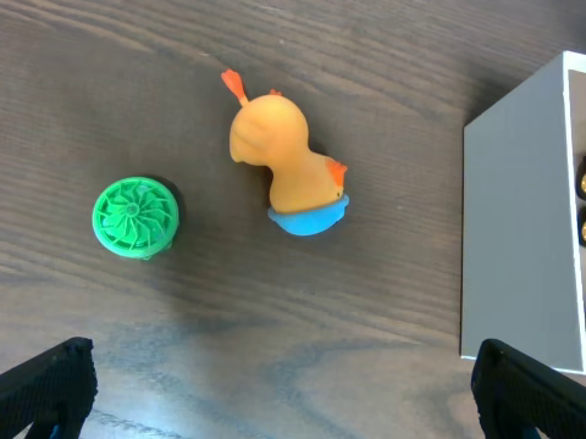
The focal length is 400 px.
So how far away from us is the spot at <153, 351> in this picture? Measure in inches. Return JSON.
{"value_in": 9.8}
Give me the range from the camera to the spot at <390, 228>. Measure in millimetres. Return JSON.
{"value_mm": 303}
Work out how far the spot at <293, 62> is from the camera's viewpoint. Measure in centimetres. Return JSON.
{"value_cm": 32.2}
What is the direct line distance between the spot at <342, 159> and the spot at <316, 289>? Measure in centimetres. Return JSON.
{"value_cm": 10.3}
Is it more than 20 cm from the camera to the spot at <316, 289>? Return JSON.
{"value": true}
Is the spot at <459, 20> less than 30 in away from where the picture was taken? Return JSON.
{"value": true}
